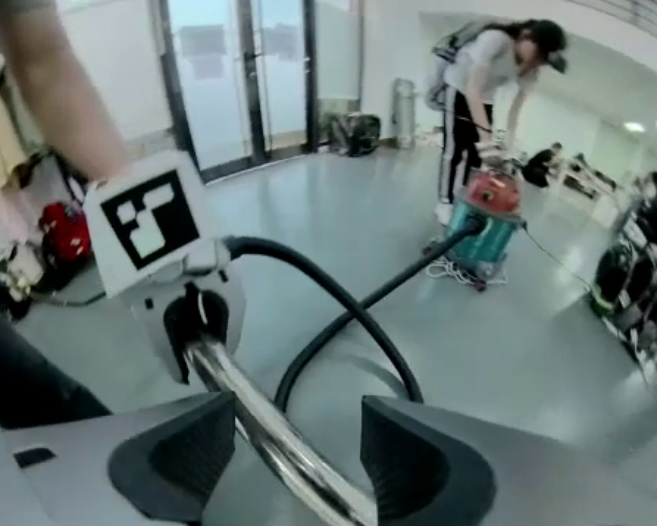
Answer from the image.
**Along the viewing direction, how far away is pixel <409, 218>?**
150.5 cm.

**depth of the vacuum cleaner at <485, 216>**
86.6 cm.

